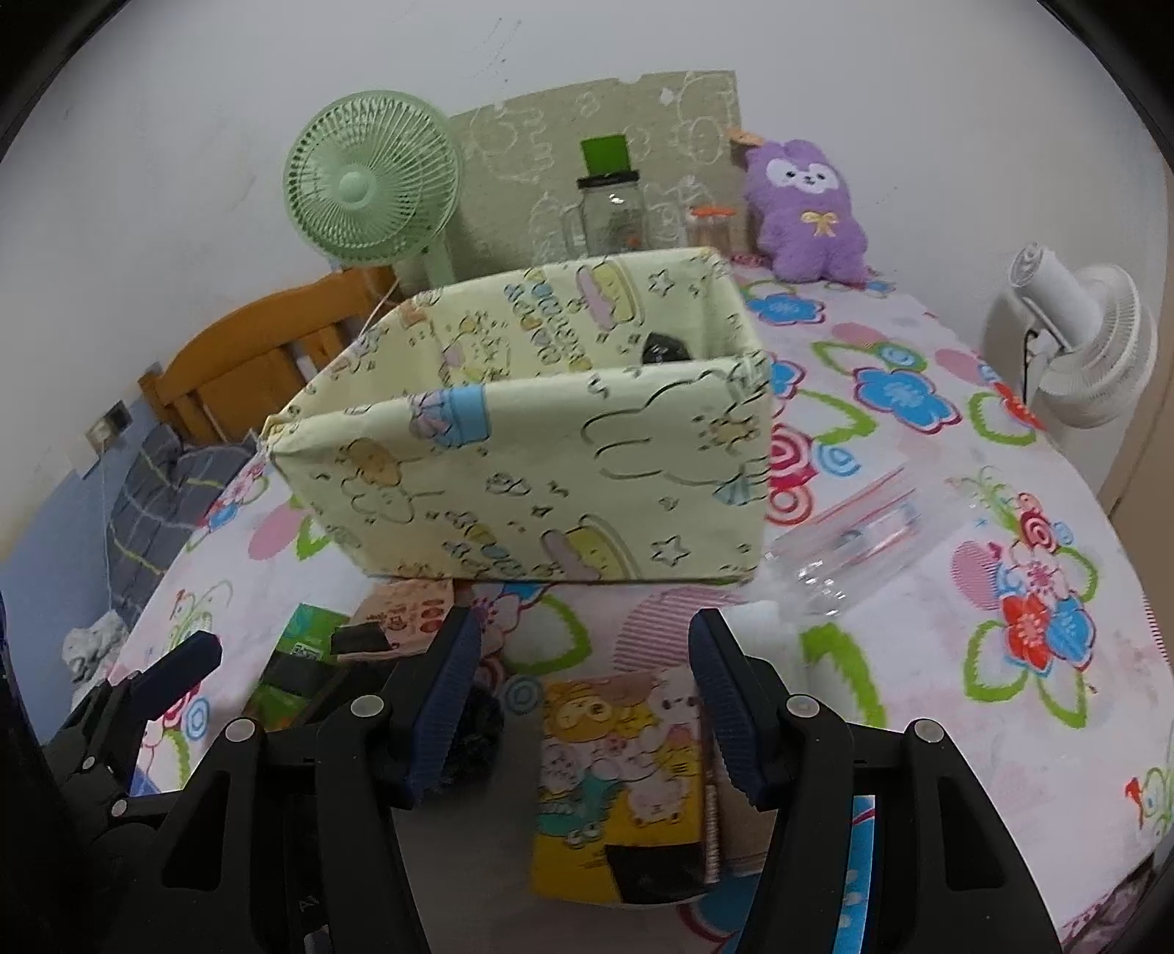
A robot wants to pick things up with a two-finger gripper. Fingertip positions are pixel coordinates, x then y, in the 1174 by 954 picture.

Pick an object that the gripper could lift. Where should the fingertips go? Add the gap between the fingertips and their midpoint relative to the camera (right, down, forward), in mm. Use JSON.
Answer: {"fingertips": [[840, 499], [920, 567]], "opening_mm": 52, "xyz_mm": [130, 13, 168]}

